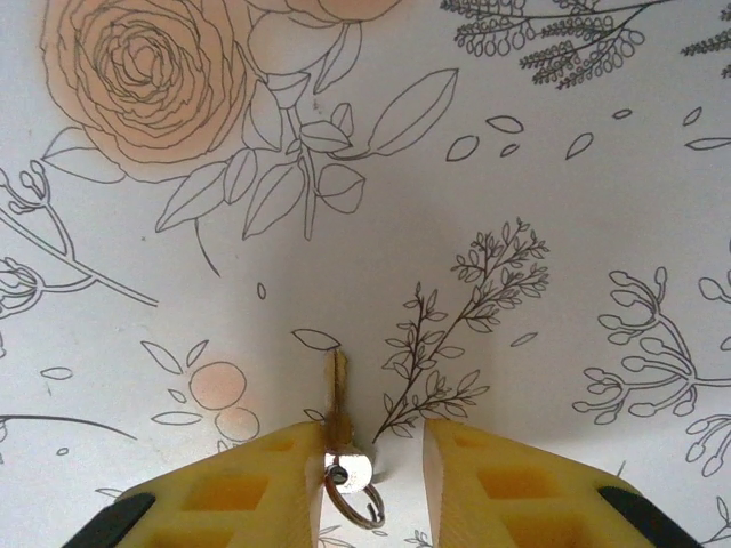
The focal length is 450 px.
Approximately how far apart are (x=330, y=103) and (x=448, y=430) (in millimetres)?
64

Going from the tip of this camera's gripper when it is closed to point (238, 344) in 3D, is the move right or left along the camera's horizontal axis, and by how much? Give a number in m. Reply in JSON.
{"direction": "left", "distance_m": 0.029}

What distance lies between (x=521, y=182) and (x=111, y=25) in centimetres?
8.0

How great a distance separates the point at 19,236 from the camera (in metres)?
0.089

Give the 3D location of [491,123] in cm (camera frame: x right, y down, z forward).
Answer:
(2.2, -2.7, 8.1)

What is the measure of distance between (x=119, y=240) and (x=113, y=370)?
0.029 metres

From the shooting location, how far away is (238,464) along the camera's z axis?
0.241 ft

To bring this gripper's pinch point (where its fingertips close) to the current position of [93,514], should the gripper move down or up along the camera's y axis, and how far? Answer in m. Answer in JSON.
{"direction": "down", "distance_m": 0.022}

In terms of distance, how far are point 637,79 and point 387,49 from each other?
0.147ft

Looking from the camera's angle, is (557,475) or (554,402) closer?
(557,475)

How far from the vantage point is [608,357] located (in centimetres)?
9.1

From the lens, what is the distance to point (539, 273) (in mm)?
87

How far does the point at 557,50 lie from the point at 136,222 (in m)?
0.085

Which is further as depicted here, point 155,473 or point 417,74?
point 155,473

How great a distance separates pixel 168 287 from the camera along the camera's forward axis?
0.298 feet

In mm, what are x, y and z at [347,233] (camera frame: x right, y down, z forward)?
(-4, -8, 87)

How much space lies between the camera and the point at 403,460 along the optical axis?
99 millimetres

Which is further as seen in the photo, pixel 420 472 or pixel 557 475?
pixel 420 472

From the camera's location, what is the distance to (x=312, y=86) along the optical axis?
0.081m

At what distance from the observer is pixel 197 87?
0.266ft

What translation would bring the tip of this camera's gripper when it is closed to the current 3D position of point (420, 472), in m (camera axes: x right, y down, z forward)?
(0.010, 0.009, 0.006)

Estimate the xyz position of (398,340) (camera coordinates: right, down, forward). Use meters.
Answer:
(0.006, 0.014, 0.092)

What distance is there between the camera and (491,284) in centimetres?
8.8

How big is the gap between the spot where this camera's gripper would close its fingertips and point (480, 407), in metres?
0.024
